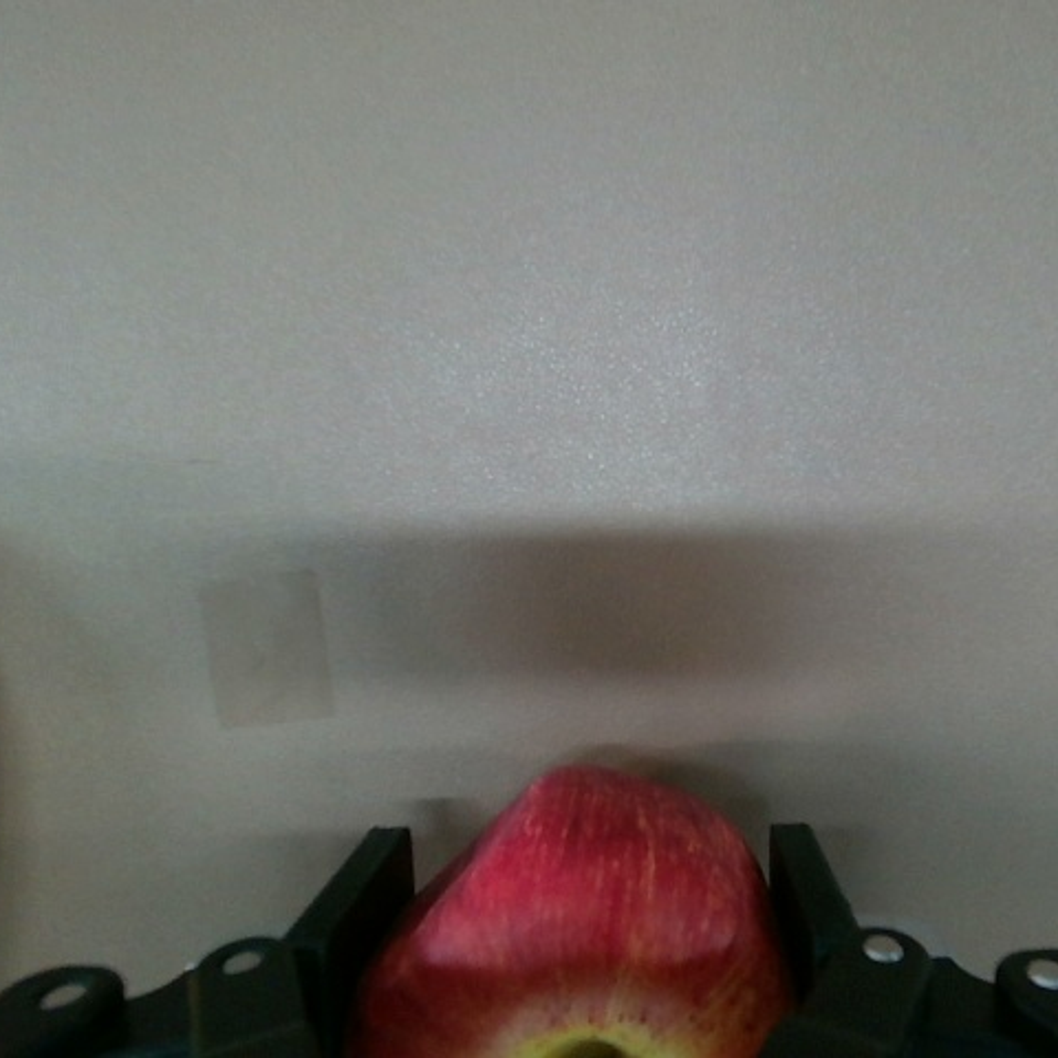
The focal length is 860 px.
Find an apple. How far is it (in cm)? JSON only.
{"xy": [602, 926], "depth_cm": 12.0}
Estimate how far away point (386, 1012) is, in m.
0.12
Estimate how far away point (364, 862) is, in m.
0.14
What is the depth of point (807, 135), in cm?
16.2
